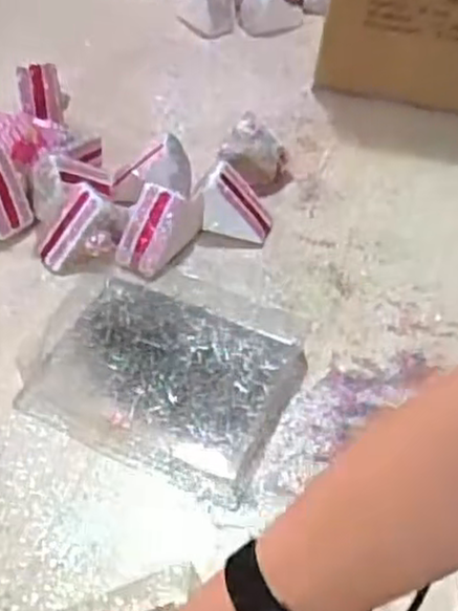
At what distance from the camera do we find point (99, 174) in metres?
0.819

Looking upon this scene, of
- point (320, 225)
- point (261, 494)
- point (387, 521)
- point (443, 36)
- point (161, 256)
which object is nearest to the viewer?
point (387, 521)

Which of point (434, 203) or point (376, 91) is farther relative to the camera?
point (376, 91)

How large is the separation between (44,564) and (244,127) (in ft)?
1.695

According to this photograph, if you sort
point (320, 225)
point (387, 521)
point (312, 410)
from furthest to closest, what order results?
1. point (320, 225)
2. point (312, 410)
3. point (387, 521)

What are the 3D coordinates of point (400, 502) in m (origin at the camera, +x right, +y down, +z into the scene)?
(0.080, 0.093, 0.373)

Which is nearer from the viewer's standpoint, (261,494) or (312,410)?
(261,494)

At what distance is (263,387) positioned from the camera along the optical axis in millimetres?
677

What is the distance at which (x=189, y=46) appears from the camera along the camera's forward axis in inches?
42.89

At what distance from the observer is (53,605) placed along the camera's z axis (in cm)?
52.7

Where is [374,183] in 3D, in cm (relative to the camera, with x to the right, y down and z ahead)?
(16.6, -14.1, 90.3)

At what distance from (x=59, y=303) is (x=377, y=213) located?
0.370 m

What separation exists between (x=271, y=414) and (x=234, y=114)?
469 mm

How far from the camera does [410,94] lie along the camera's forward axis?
99.9cm

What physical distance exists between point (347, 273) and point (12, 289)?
34.0 centimetres

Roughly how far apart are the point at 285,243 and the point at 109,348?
0.242 m

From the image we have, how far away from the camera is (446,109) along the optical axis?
101.2 centimetres

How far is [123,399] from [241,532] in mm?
151

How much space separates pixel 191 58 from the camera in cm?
106.6

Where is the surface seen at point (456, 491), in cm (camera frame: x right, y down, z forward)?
(10.3, 8.5, 36.5)

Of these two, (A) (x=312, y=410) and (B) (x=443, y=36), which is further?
(B) (x=443, y=36)

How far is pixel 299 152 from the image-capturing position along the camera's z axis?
0.929 metres

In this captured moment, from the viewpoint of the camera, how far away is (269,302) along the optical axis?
74.9 centimetres
